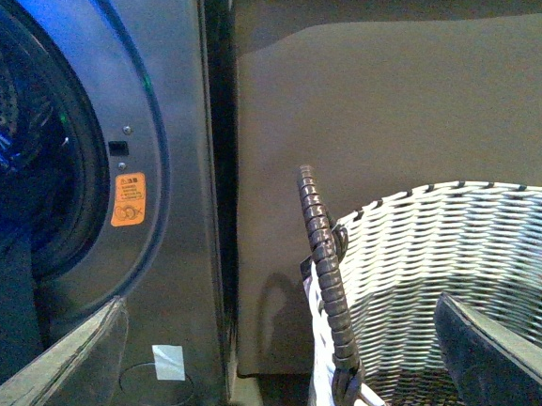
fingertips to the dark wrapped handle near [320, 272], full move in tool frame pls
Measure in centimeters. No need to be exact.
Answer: 3 cm right, 5 cm down and 8 cm forward.
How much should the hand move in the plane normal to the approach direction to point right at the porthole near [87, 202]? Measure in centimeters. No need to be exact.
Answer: 18 cm left and 12 cm down.
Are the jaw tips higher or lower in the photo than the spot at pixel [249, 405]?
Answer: Higher.
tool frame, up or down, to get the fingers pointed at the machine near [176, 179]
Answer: Down.
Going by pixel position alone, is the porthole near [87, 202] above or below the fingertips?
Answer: Above.
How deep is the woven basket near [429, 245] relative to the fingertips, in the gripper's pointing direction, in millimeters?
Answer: Approx. 268 mm.
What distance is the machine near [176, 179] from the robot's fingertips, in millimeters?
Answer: Approx. 295 mm.
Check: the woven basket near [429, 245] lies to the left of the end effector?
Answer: No.
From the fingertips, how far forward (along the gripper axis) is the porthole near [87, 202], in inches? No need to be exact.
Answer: Approx. 11 in.
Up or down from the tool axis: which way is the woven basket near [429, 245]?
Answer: Down.
